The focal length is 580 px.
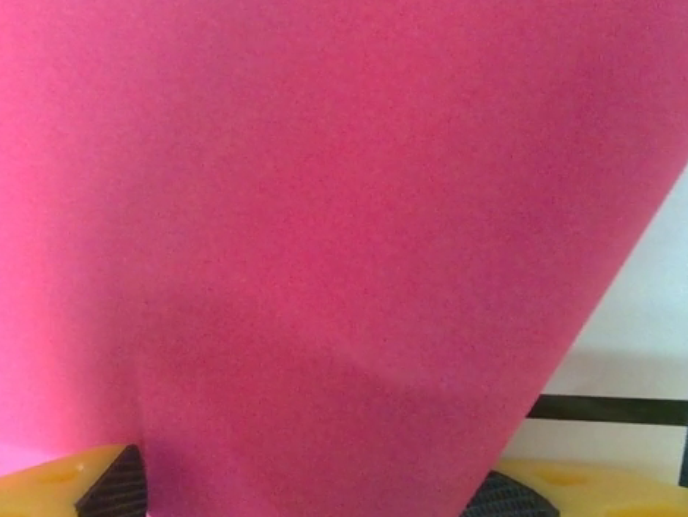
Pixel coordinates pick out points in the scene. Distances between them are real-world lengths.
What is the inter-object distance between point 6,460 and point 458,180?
0.276ft

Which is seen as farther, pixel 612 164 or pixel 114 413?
pixel 114 413

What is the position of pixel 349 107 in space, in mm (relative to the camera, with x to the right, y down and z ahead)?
(0, -16, 63)

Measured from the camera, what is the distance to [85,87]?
0.219ft

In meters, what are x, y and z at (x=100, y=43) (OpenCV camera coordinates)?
(-0.029, -0.025, 0.066)

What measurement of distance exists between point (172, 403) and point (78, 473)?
0.051 ft

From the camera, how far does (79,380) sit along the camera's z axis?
82 mm

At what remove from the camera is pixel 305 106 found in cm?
6.4

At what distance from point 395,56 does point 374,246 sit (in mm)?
21

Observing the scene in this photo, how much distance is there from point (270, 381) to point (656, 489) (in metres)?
0.050

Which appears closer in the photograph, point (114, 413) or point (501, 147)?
point (501, 147)

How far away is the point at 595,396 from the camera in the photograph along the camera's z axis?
7.5 centimetres

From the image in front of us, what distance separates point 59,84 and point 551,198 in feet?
0.191

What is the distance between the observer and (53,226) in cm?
7.4

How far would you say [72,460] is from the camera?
0.262ft

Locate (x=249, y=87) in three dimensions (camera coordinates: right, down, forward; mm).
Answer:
(-11, -20, 66)

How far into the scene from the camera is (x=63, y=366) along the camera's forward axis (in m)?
0.081

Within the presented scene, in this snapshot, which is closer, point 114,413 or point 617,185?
point 617,185

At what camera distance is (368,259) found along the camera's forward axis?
69 millimetres

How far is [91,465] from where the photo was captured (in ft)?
0.258
